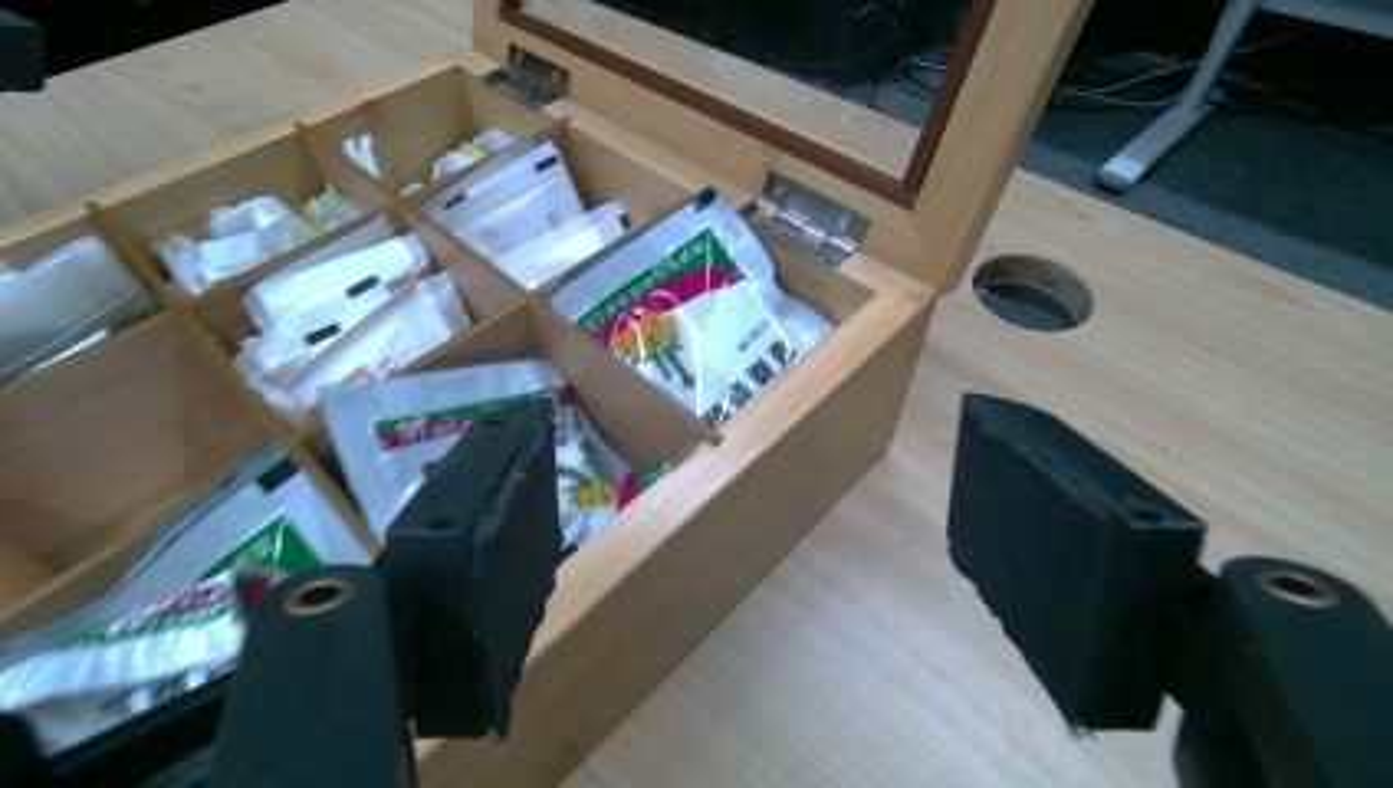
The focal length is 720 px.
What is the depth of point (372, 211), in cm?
22.5
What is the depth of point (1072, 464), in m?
0.078
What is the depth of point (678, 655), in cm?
20.0
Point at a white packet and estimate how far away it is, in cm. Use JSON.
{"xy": [678, 300], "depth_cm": 21.6}
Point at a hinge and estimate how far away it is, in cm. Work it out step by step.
Pixel: (799, 221)
Opposite edges: (794, 249), (822, 194)
Size in the image = √((822 − 794)² + (249 − 194)²) = 62 px
Real size ≈ 1.9 cm
Distance from the camera = focal length × real size ÷ size in the image = 720 × 1.9 ÷ 62 = 22.1 cm
